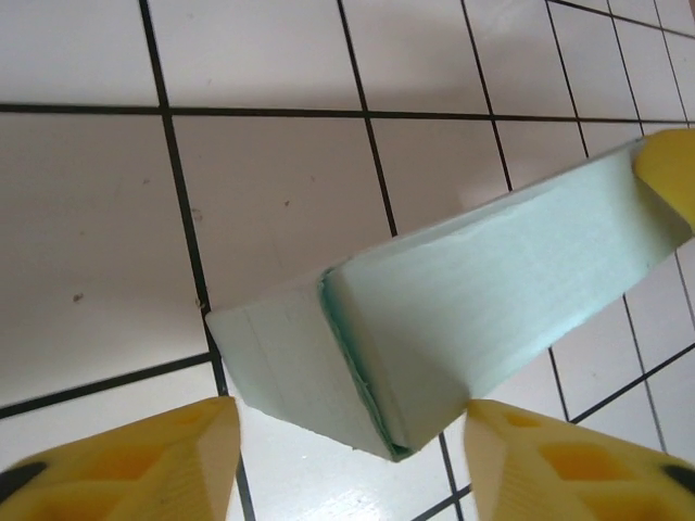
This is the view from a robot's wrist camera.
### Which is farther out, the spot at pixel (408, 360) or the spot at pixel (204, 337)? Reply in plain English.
I think the spot at pixel (204, 337).

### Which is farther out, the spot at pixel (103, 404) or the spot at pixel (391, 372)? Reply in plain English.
I think the spot at pixel (103, 404).

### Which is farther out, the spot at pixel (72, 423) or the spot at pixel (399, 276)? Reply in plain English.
I think the spot at pixel (72, 423).

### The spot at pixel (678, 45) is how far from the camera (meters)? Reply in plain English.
About 0.451 m from the camera.

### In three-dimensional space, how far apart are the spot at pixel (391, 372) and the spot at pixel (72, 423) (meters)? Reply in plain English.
The distance is about 0.120 m.

